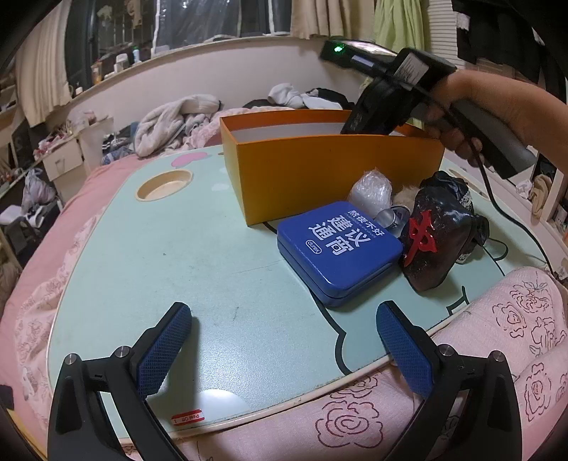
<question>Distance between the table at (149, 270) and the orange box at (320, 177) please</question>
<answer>~14.6 centimetres.</answer>
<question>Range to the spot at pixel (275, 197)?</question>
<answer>~16.0 centimetres.</answer>
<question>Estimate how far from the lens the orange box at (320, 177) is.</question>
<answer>~15.9 centimetres.</answer>
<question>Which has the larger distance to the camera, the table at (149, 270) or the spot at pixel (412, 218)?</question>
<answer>The table at (149, 270).</answer>
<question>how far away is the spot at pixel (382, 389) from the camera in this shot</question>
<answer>~8.2 centimetres.</answer>
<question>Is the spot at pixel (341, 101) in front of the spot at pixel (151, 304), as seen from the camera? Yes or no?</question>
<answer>No.</answer>
